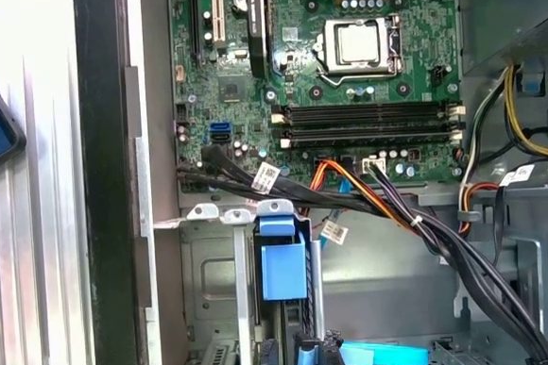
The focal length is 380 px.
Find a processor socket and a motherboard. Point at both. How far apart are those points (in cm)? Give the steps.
Processor socket: pixel (362, 47), depth ≈ 31.7 cm
Motherboard: pixel (299, 73), depth ≈ 32.0 cm
Gap across the image ≈ 5.8 cm
Depth gap = 32.0 - 31.7 = 0.3 cm
Distance = sqrt(gap across the image^2 + depth gap^2) = sqrt(5.8^2 + 0.3^2) = 5.8 cm
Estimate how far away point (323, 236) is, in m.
0.28
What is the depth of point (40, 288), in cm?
33.2
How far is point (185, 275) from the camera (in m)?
0.33
